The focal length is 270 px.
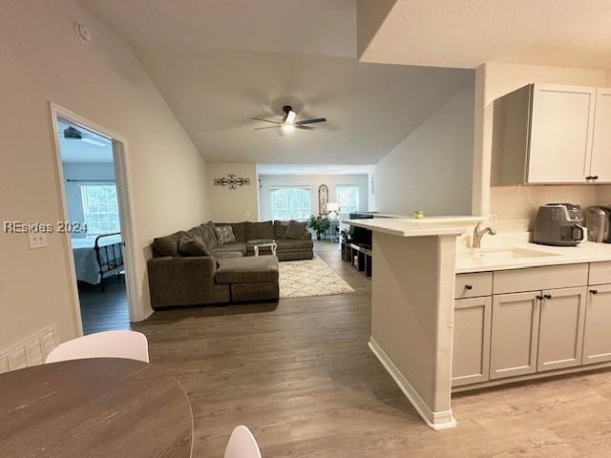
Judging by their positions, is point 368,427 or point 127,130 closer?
point 368,427

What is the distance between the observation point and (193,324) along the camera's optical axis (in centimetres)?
297

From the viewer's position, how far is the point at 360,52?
2.06 m

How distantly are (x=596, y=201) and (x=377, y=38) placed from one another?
2.53 m

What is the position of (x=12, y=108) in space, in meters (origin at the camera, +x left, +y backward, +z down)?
(1.76, -1.61, -0.73)

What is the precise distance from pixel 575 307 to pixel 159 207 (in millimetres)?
4406

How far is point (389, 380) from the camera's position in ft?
6.39

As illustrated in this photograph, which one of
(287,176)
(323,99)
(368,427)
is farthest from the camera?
(287,176)

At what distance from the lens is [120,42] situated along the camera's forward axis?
2840mm

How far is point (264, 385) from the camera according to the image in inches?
76.0

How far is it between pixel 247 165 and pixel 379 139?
10.7ft

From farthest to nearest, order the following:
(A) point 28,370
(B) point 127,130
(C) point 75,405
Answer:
(B) point 127,130, (A) point 28,370, (C) point 75,405

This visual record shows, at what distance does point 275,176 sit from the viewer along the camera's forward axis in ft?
31.1

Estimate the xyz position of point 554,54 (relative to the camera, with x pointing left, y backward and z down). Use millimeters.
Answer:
(-1968, -2121, -1379)

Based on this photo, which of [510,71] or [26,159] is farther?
[510,71]

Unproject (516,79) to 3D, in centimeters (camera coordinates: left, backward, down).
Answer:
(-180, -228, -127)

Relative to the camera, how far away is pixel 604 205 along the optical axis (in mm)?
2430

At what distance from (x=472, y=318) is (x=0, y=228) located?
9.31 feet

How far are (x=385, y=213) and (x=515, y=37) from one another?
5002 mm

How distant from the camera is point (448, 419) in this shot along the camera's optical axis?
156 cm

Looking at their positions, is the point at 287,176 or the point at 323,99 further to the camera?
the point at 287,176

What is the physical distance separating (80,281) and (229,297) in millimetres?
2790

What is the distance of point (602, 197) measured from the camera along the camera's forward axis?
8.09ft
